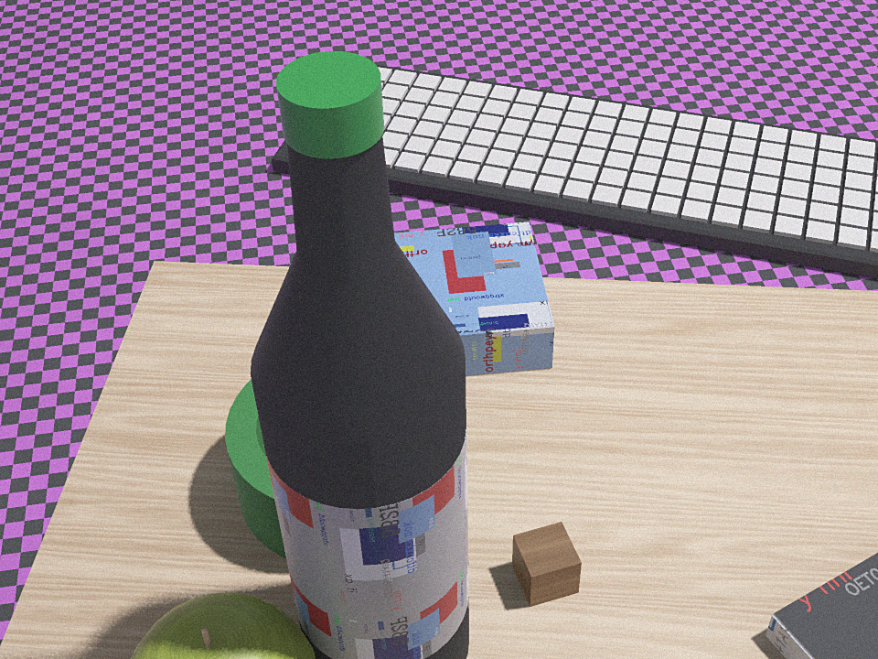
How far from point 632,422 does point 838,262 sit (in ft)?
0.594

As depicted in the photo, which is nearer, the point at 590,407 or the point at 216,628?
the point at 216,628

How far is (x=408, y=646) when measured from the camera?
48.3 cm

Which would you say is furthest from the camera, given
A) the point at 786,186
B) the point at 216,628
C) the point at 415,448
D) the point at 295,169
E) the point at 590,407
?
the point at 786,186

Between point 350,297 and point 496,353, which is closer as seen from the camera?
point 350,297

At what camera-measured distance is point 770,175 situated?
2.513 feet

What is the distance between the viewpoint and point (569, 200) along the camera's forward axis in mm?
756

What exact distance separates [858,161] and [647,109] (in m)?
0.145

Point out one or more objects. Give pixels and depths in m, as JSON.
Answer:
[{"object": "keyboard", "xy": [632, 169], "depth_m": 0.778}]

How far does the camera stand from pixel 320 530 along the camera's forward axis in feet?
1.411

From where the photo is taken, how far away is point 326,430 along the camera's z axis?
1.279 ft

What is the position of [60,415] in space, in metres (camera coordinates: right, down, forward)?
(-0.209, 0.047, 0.654)

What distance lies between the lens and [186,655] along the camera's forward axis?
46.1 centimetres

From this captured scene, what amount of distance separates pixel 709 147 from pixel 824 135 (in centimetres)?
8.0

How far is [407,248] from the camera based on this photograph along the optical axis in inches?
27.37

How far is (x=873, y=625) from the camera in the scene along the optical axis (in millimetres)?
526

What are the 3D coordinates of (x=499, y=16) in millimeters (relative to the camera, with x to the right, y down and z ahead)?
(49, -253, 952)

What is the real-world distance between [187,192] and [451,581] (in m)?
0.413
